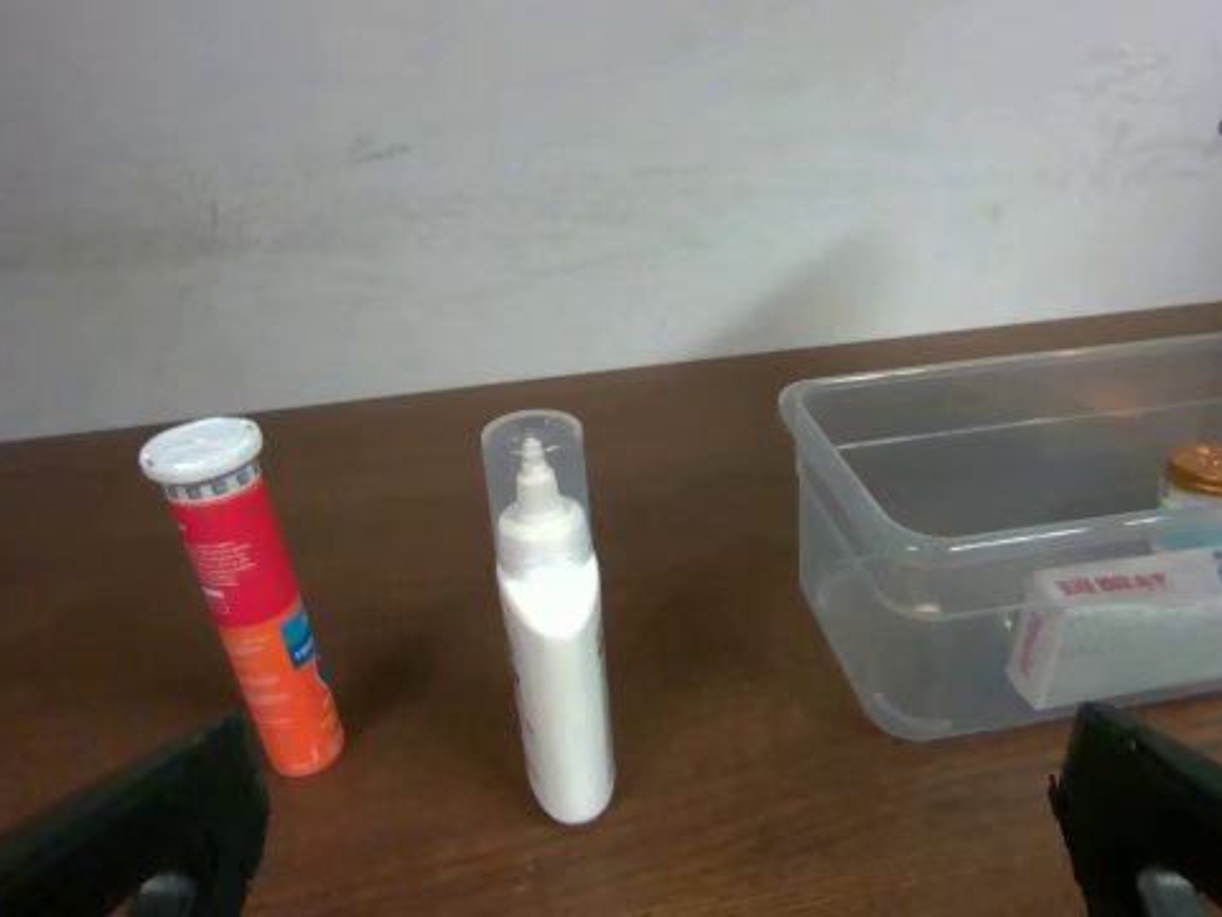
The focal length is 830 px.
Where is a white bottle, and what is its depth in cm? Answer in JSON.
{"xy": [546, 546], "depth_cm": 24.0}
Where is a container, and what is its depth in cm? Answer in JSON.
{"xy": [981, 462], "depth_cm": 39.6}
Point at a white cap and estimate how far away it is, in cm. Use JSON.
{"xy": [199, 449], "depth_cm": 25.0}
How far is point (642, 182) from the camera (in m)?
0.581
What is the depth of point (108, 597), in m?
0.417
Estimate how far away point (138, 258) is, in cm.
53.6
